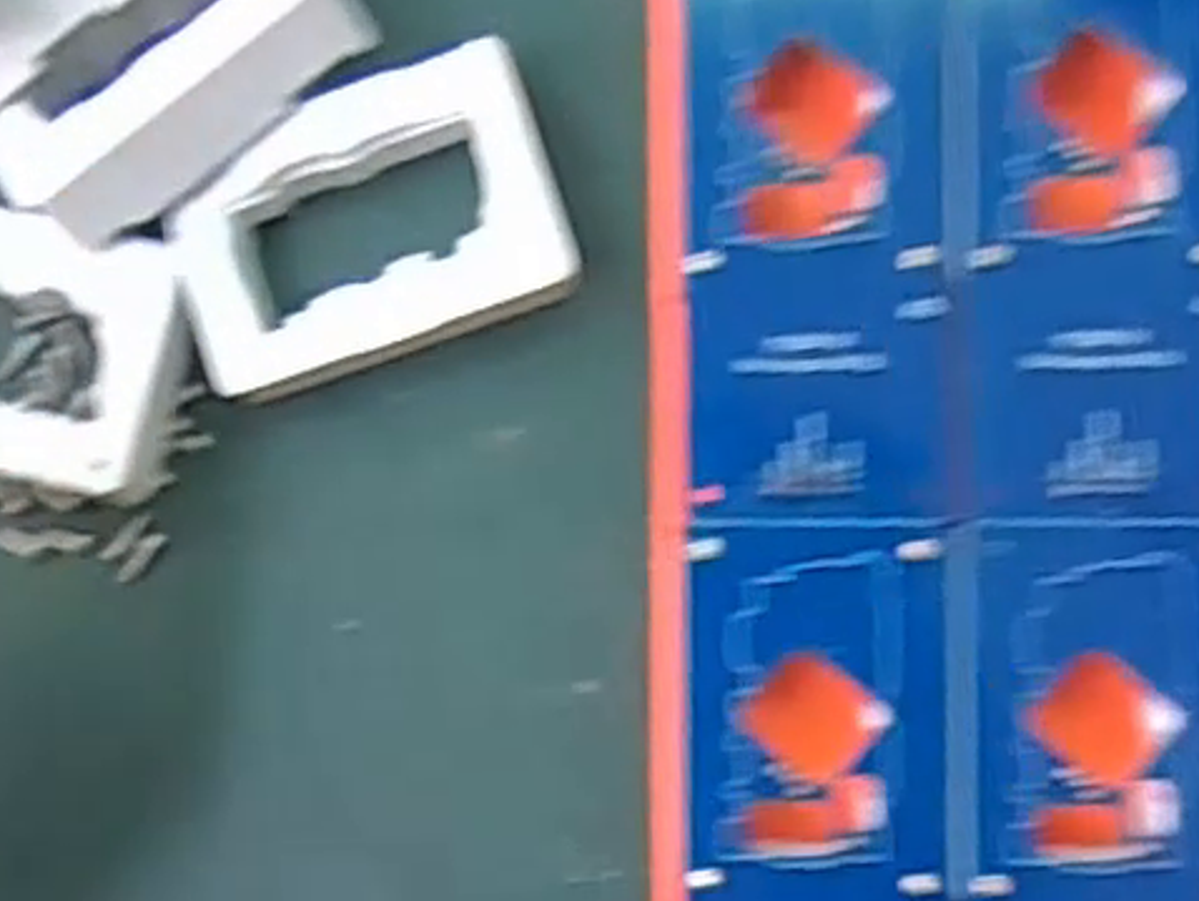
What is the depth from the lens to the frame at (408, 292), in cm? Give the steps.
Edge pixels: (180, 287), (549, 160)
True span across the line of sight ~ 6.0 cm
Span in the image = sqrt((549 - 180)**2 + (287 - 160)**2) = 390 px
Focal length ~ 1650 px
Distance from the camera = focal length * true span / span in the image = 1650 * 6.0 / 390 = 25.4 cm
